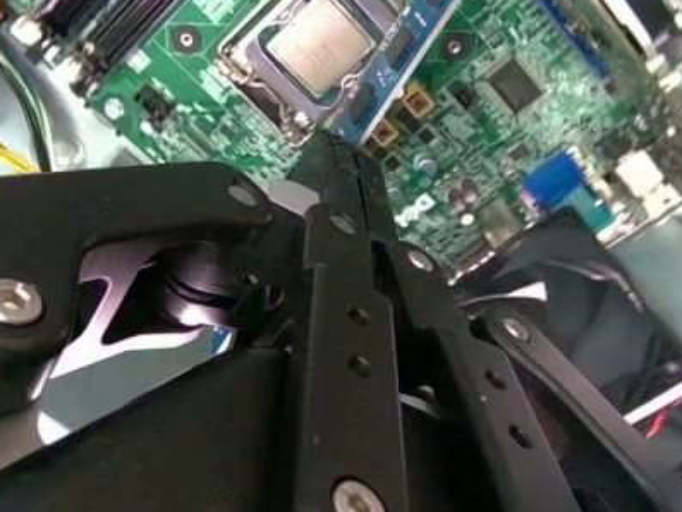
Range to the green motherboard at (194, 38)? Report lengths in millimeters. The depth is 261 millimeters.
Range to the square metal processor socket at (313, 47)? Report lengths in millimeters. The depth is 260 millimeters.
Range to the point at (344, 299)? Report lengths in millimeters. The depth is 98 millimeters.
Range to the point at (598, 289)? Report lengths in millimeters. The depth is 222 millimeters.
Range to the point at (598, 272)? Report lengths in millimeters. The depth is 226 millimeters.
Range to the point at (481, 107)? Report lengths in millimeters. The depth is 284 millimeters.
